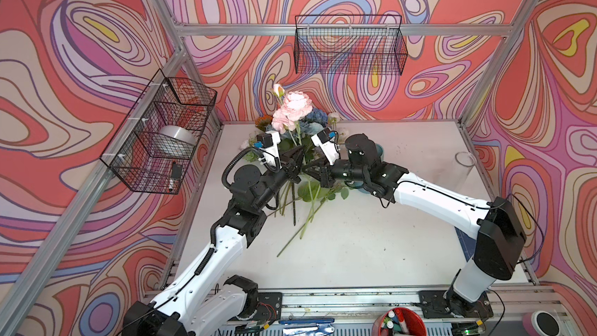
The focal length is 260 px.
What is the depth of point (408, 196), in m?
0.56
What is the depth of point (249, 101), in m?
1.19
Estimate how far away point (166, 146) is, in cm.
73.1
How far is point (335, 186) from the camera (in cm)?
94.1
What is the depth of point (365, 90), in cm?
116.7
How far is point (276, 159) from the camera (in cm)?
57.7
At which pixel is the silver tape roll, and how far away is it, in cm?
(180, 142), 71.1 cm
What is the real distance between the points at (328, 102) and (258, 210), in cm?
73.4
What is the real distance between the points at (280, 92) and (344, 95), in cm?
60.1
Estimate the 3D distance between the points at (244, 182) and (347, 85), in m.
0.75
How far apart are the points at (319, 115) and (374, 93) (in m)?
0.27
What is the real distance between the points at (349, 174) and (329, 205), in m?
0.34
